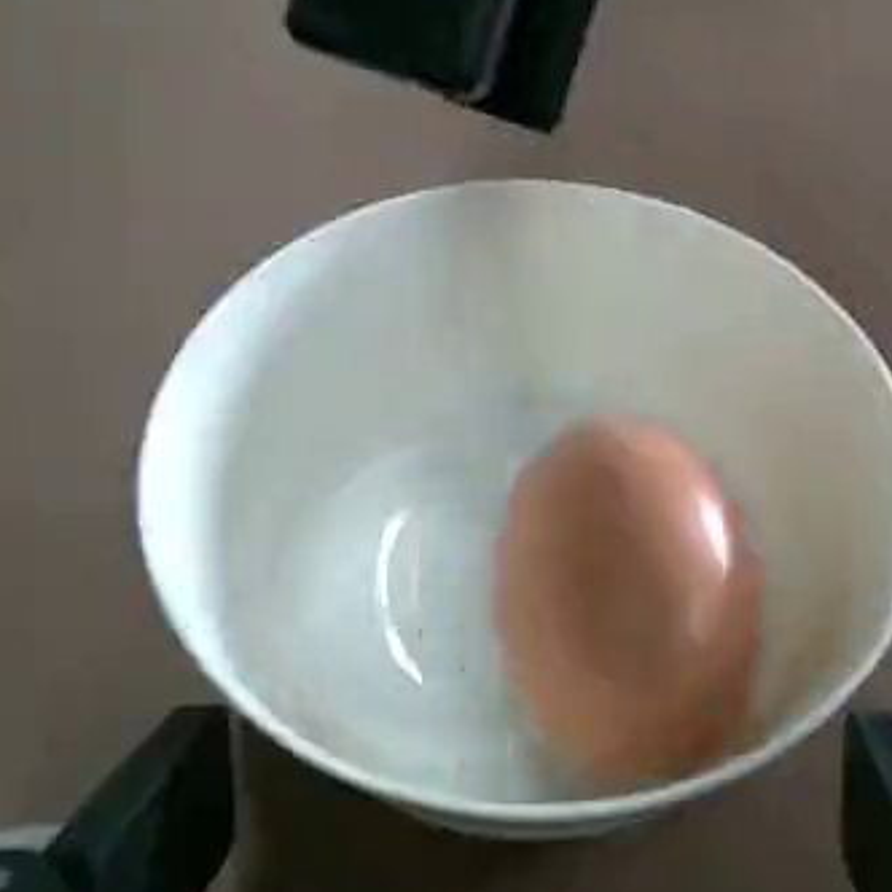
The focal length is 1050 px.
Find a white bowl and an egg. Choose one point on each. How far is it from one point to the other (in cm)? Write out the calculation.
White bowl: at (313, 506), depth ≈ 17.5 cm
Egg: at (624, 600), depth ≈ 16.5 cm
Difference across the image ≈ 5.4 cm
Depth difference = 17.5 - 16.5 = 1.0 cm
Distance = √(difference across the image² + depth difference²) = √(5.4² + 1.0²) = 5.5 cm
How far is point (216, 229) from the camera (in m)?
0.247
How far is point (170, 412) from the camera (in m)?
0.150
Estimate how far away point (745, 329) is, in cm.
18.2
